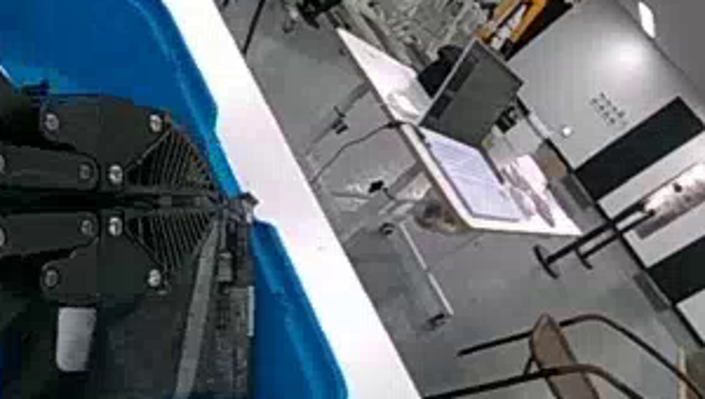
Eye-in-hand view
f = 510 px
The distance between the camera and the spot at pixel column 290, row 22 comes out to 10.0 feet.
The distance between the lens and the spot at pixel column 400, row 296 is 7.0 feet.
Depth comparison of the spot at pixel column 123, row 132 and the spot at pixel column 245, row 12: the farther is the spot at pixel column 245, row 12.
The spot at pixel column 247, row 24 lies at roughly 8.9 feet from the camera.
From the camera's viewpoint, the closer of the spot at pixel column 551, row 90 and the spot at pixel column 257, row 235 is the spot at pixel column 257, row 235.
